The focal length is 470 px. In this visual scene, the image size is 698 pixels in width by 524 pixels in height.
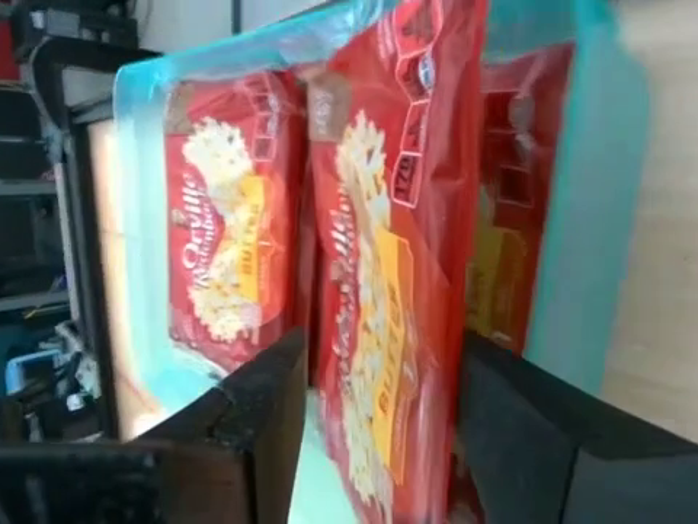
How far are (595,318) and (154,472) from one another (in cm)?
14.8

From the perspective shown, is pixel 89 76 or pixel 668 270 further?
pixel 89 76

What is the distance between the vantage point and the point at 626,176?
0.14m

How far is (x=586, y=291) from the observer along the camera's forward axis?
5.95 inches

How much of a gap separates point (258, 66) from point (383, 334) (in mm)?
124

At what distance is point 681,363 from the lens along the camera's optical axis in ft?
0.45

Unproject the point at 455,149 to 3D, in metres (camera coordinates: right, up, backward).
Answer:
(0.021, 0.023, -0.096)

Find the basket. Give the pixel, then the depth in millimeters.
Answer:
(588,219), 148 millimeters

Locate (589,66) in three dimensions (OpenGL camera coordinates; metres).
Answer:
(0.071, 0.058, -0.142)

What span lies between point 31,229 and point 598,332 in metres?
3.65

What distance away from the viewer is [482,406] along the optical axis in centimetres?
8.4

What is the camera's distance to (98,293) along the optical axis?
0.55m

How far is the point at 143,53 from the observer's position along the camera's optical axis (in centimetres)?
54.7

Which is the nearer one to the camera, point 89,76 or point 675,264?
point 675,264

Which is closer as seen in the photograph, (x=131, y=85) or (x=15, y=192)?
(x=131, y=85)

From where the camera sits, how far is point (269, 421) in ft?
0.21

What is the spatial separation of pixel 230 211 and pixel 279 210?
34 mm

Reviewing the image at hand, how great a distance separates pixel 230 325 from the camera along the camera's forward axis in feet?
0.79
